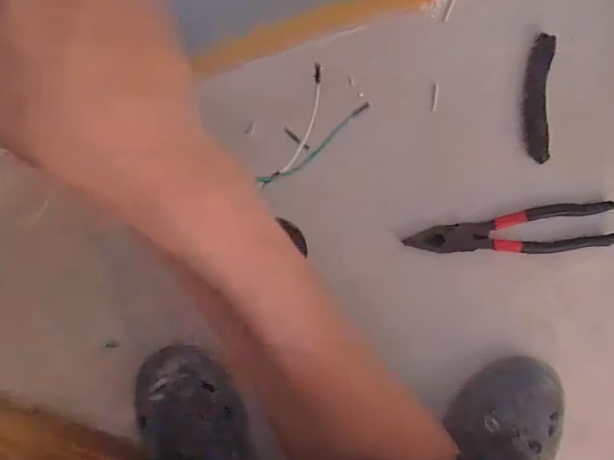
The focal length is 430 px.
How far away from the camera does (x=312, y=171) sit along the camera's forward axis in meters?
0.49

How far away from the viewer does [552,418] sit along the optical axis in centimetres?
46.1

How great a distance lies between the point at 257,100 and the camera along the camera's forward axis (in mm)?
452

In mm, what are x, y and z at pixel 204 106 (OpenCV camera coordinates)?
(-102, -122, 429)

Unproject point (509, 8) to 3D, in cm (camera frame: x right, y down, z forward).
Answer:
(20.8, -22.8, 44.5)

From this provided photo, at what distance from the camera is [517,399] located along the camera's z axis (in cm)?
47.0

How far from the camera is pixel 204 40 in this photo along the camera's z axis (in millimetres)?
410

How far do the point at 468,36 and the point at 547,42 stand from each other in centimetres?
7.9

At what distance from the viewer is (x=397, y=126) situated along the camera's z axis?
18.50 inches

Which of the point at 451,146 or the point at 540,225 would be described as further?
the point at 540,225

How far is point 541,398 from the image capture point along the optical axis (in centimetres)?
45.8

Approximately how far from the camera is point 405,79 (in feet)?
1.51

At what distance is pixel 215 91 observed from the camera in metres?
0.43

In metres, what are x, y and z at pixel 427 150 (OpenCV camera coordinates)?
(0.130, -0.087, 0.469)

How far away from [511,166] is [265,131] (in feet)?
0.87

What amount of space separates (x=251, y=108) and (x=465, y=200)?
250 mm

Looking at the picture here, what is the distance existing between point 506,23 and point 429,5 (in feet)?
0.27

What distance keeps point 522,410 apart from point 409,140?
0.32 m

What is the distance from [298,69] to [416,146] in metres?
0.15
